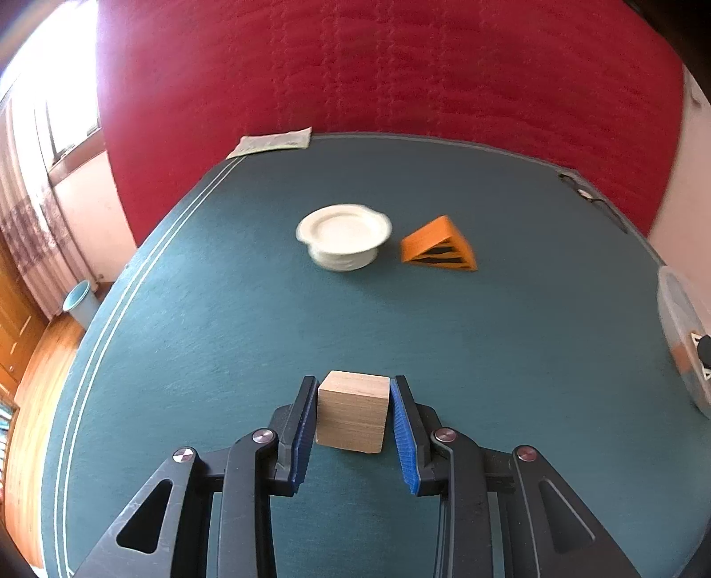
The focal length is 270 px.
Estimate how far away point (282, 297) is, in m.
0.180
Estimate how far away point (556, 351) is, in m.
0.149
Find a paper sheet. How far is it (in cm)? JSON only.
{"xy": [271, 142], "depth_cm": 40.5}
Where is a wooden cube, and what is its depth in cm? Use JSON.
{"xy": [352, 414], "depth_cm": 10.4}
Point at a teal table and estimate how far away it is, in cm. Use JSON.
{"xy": [222, 334], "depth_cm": 16.0}
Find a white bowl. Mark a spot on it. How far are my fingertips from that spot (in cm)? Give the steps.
Where the fingertips would meet: pixel (356, 382), depth: about 13.1 cm
White bowl: pixel (343, 242), depth: about 18.6 cm
Ahead = object depth - fingertip depth = 18.6 - 13.1 = 5.5 cm
Right of the fingertips: about -0.9 cm
Down from the fingertips: about -8.2 cm
Total distance = sqrt(ahead^2 + right^2 + down^2) = sqrt(5.5^2 + (-0.9)^2 + (-8.2)^2) = 9.9 cm
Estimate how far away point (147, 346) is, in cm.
15.2
